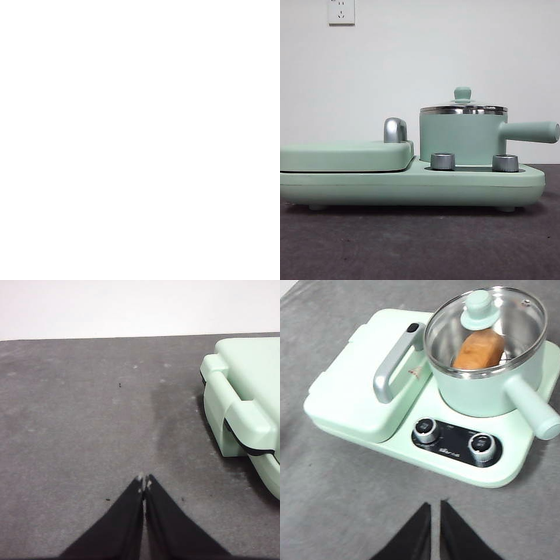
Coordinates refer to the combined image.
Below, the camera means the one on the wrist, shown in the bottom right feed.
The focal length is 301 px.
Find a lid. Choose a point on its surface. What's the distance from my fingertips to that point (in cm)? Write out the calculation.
Where the fingertips would meet: pixel (436, 512), depth ≈ 12.3 cm
Lid: pixel (485, 320), depth ≈ 35.6 cm
Forward = object depth - fingertip depth = 35.6 - 12.3 = 23.3 cm
Right of the fingertips ≈ 6.0 cm
Down from the fingertips ≈ -17.0 cm
Total distance = sqrt(forward^2 + right^2 + down^2) = sqrt(23.3^2 + 6.0^2 + (-17.0)^2) = 29.5 cm
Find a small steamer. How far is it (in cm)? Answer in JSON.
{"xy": [485, 380], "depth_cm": 35.8}
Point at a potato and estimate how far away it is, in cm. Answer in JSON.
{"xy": [479, 350], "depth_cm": 37.6}
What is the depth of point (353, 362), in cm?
50.8
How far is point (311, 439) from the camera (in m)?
0.561
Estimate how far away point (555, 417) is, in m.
0.319
